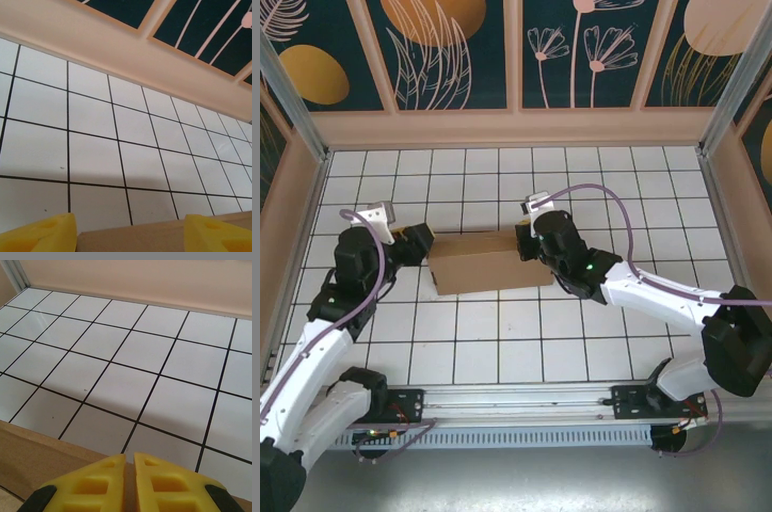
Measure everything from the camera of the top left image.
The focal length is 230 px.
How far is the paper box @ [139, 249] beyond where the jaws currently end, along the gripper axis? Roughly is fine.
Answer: About 3 cm
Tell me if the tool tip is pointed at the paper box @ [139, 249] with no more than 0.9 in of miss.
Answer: No
